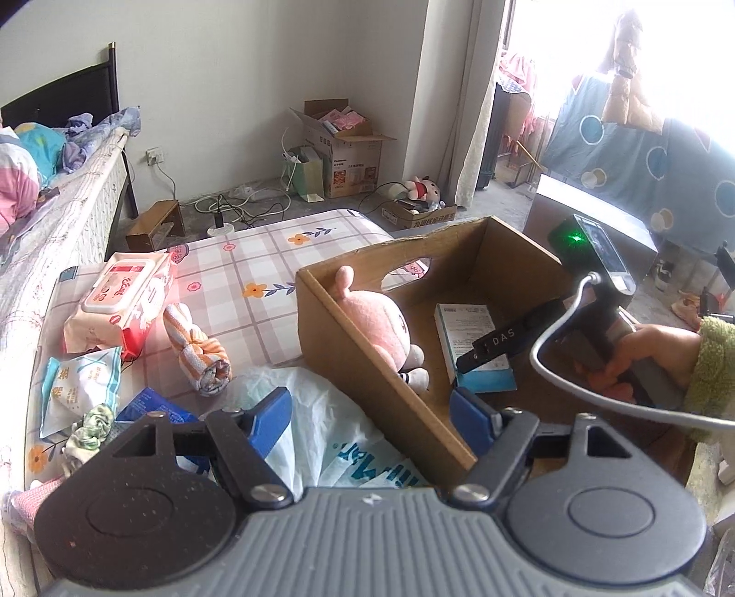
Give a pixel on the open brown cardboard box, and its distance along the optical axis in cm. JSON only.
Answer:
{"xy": [368, 363], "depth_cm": 24.5}

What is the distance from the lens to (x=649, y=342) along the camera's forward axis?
0.201 m

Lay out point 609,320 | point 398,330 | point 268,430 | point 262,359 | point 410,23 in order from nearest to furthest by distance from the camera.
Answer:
point 268,430 → point 609,320 → point 398,330 → point 262,359 → point 410,23

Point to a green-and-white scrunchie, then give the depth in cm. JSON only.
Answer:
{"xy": [90, 425], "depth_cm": 20.7}

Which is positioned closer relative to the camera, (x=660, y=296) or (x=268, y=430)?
(x=268, y=430)

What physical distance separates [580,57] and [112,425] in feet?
9.117

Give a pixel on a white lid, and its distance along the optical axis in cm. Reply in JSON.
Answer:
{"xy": [122, 296], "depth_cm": 34.0}

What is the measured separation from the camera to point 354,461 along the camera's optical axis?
19.7cm

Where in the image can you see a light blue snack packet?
(78,391)

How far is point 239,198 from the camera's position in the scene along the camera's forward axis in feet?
5.391

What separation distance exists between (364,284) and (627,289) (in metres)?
0.260

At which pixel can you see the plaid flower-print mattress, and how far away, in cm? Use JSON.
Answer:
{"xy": [257, 271], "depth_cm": 48.7}

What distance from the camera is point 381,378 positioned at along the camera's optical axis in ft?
0.771

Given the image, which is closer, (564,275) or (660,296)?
(564,275)

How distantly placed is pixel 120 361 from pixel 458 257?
43.9 centimetres

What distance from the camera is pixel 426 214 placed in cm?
150.6

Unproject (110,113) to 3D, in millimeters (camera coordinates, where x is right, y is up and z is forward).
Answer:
(-1258, 959, 1064)

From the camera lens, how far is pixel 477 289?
0.492 metres

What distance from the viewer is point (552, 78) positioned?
180.1 centimetres

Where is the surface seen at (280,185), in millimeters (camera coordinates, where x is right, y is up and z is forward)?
(-503, 700, 1744)

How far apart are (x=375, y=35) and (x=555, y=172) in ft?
5.135

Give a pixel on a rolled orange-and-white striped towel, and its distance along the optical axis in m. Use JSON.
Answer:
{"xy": [198, 345], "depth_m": 0.324}

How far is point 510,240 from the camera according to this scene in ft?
1.383
